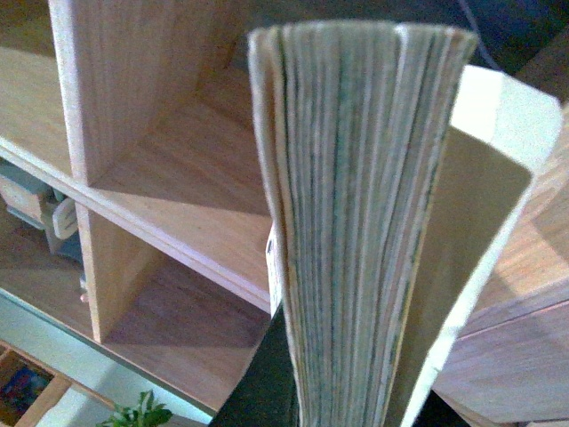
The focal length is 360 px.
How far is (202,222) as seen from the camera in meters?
0.393

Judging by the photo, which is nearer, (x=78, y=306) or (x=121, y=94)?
(x=121, y=94)

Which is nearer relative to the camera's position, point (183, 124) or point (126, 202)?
point (126, 202)

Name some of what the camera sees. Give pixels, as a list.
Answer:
- page block [356, 222]

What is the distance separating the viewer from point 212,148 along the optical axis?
46.0cm

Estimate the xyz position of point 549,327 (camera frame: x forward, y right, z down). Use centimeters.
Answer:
(23.6, 17.9, 7.4)

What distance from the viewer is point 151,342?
2.692ft

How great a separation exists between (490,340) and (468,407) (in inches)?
5.65

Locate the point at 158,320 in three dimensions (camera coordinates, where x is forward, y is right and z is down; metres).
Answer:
(0.844, -0.302, 0.246)

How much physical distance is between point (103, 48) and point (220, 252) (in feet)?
0.695

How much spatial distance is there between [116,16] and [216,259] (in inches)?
9.02

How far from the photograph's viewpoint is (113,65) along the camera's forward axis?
0.285m

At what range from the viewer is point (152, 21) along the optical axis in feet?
0.988

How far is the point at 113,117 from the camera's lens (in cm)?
32.7

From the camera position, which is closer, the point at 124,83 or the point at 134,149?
the point at 124,83

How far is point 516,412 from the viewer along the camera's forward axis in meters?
0.331

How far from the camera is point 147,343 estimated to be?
81.6 cm

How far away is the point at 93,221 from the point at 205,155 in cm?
15.2
